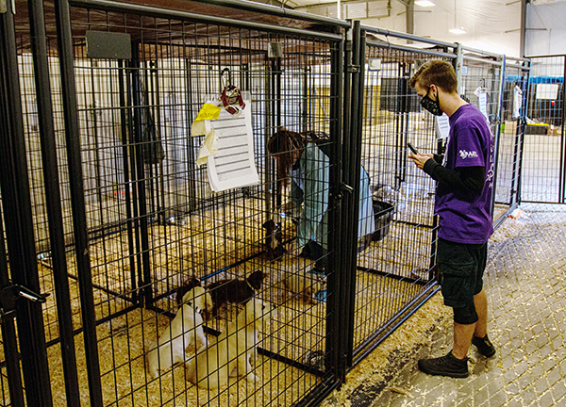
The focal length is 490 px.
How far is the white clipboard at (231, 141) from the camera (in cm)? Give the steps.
Endpoints: (242, 91), (251, 185)
Real span ≈ 36.9 cm
Apparent span = √((251 − 242)² + (185 − 91)²) = 94 px
Distance from the camera = focal length × real span ÷ apparent span = 490 × 36.9 ÷ 94 = 192.4 cm
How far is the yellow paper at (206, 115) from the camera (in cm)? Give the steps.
Endpoints: (213, 103), (194, 136)
Real span ≈ 14.1 cm
Apparent span = √((213 − 194)² + (136 − 103)²) = 38 px
Distance from the camera = focal length × real span ÷ apparent span = 490 × 14.1 ÷ 38 = 181.8 cm
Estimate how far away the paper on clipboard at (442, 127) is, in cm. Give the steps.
Endpoints: (443, 113), (446, 138)
Real span ≈ 17.7 cm
Apparent span = √((446 − 443)² + (138 − 113)²) = 25 px
Distance from the camera = focal length × real span ÷ apparent span = 490 × 17.7 ÷ 25 = 346.9 cm
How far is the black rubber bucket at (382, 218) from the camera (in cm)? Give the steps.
Endpoints: (380, 200), (379, 240)
Real span ≈ 33.0 cm
Apparent span = √((380 − 379)² + (240 − 200)²) = 40 px
Distance from the camera = focal length × real span ÷ apparent span = 490 × 33.0 ÷ 40 = 404.2 cm
